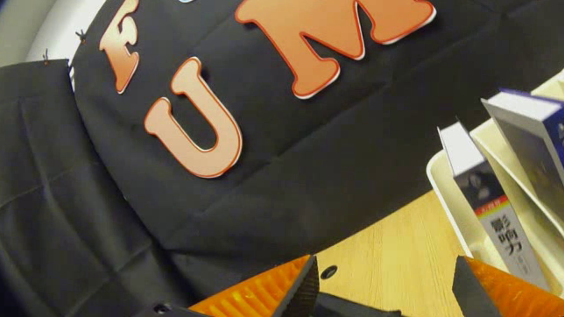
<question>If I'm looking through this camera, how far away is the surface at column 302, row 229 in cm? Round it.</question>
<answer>80 cm</answer>
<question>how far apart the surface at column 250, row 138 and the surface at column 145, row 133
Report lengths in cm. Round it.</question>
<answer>41 cm</answer>
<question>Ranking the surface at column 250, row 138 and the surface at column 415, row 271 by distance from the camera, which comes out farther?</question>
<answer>the surface at column 250, row 138</answer>
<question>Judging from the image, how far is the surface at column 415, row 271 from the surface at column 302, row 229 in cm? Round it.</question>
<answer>41 cm</answer>
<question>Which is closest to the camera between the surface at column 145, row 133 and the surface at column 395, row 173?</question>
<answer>the surface at column 395, row 173</answer>
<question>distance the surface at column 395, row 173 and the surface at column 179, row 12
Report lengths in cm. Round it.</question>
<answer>78 cm</answer>
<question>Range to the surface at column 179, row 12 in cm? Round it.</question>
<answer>67 cm</answer>
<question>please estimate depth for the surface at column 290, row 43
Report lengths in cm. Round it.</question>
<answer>59 cm</answer>
